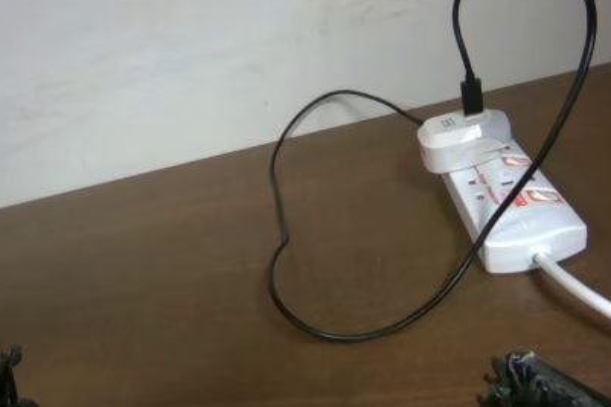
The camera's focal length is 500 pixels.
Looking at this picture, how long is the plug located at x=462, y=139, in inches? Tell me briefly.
Roughly 2.7 inches.
